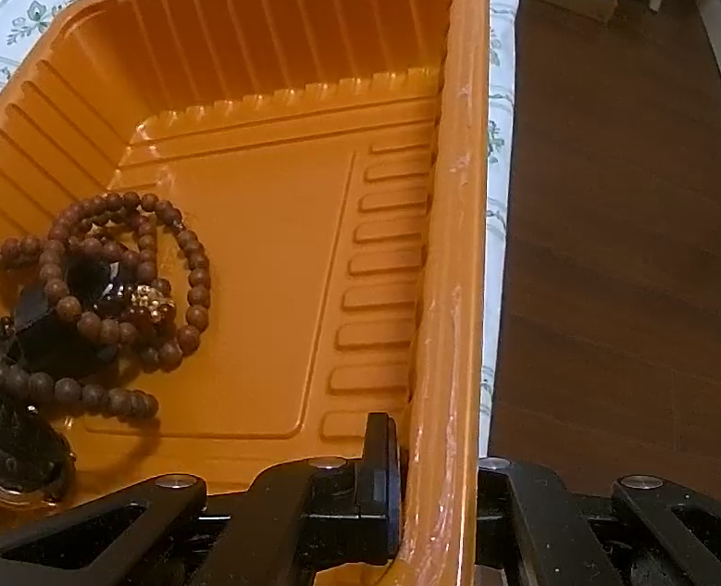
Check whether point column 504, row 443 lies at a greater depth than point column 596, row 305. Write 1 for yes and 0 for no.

0

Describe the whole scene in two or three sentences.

An orange plastic tray sits on a white cloth with a green leafy pattern, beside a dark wood floor. Strings of brown beads and some shiny black items lie in the left part of the tray. The black gripper is at the bottom of the view, with its parts on both sides of the tray's rim.

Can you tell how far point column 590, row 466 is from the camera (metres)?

0.896 m

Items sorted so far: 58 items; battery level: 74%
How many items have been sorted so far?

58 items

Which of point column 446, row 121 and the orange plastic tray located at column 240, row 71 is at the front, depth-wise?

point column 446, row 121

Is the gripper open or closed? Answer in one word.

Open

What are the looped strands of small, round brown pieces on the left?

Strings of brown beads

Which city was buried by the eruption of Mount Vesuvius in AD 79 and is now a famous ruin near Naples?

The city was Pompeii.

